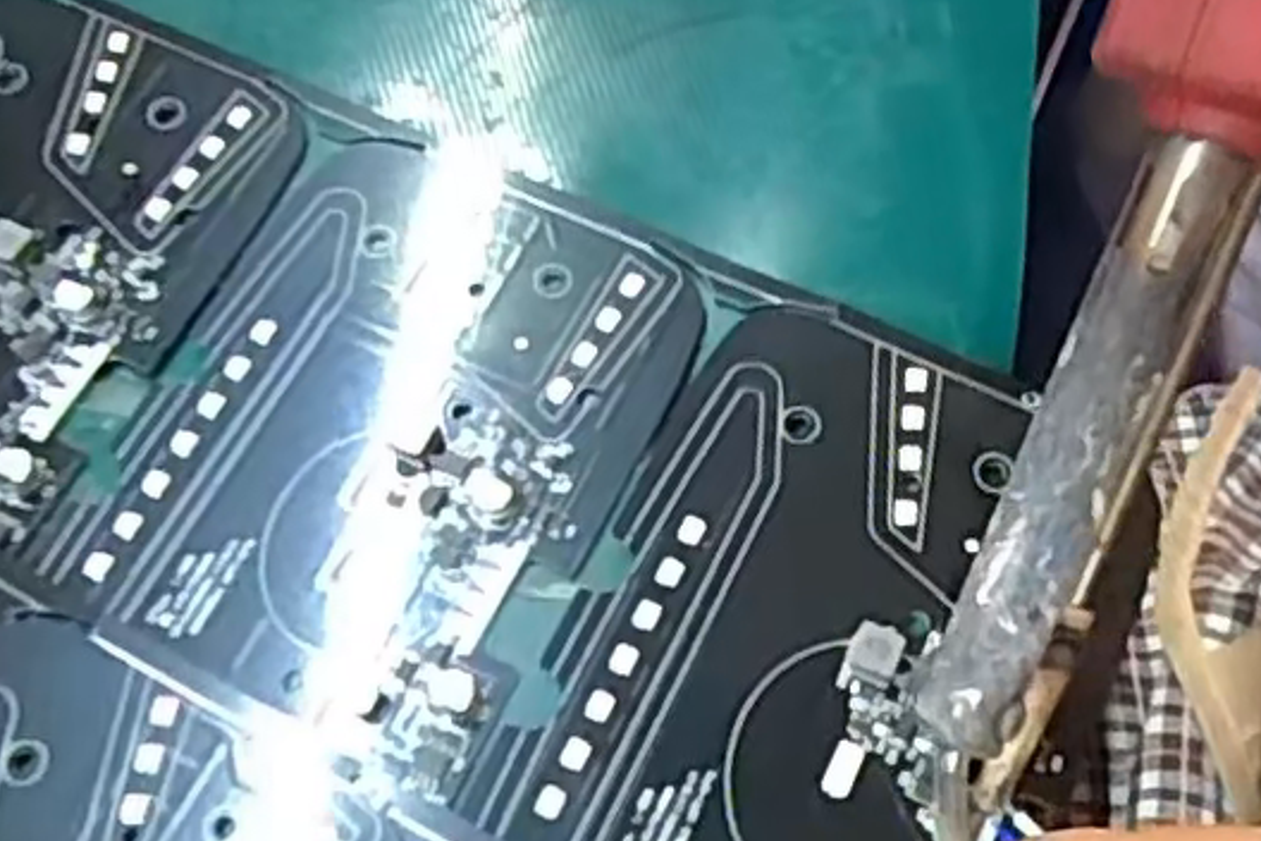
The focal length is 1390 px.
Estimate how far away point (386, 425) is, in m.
0.223
